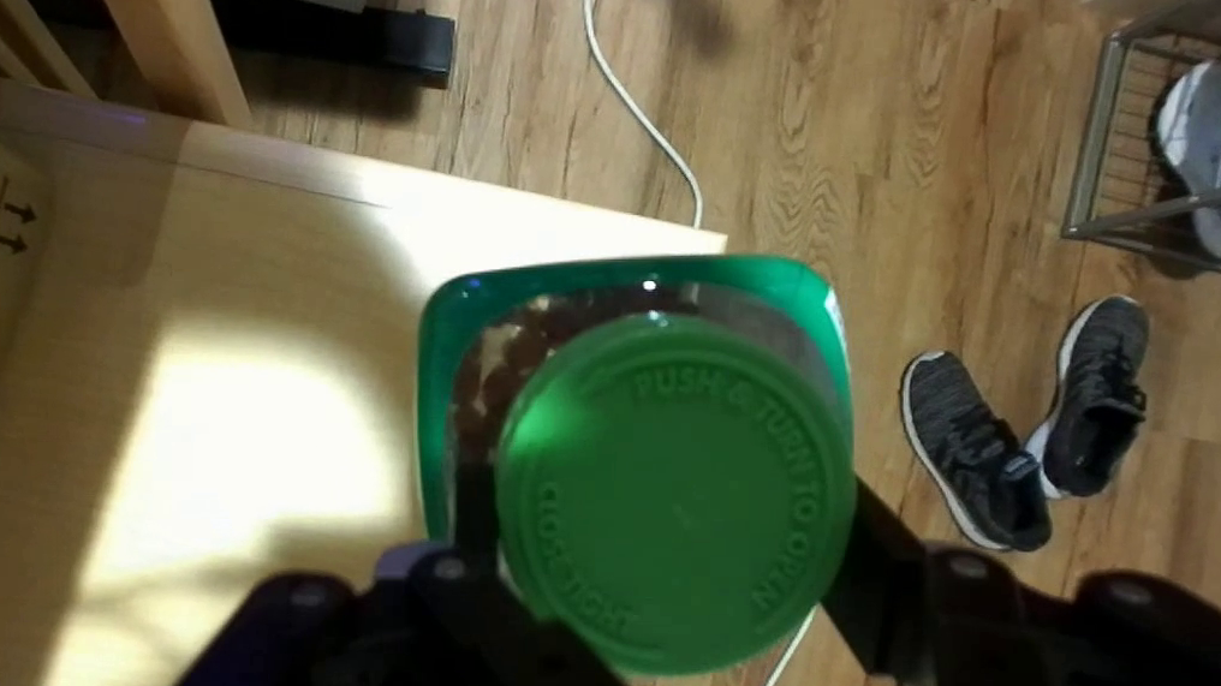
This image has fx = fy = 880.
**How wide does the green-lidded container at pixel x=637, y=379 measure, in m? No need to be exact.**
It's about 0.08 meters across.

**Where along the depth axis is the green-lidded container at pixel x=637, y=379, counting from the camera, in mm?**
Somewhere near 137 millimeters.

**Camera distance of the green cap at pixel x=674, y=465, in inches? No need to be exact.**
Estimated at 5 inches.

